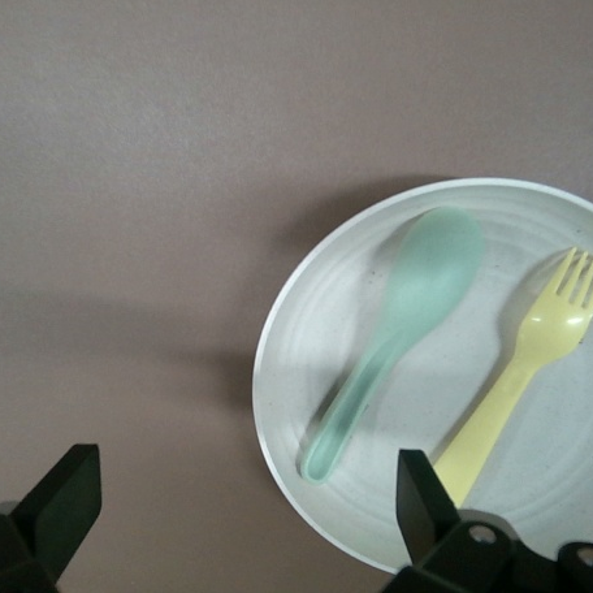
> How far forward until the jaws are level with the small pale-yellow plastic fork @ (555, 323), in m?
0.071 m.
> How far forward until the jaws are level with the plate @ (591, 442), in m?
0.089 m.
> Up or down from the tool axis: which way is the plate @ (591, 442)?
Down.
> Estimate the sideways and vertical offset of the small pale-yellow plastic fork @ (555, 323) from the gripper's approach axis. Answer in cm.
Right 13.7 cm, then up 3.9 cm.
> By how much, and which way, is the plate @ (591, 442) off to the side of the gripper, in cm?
Right 16.8 cm.
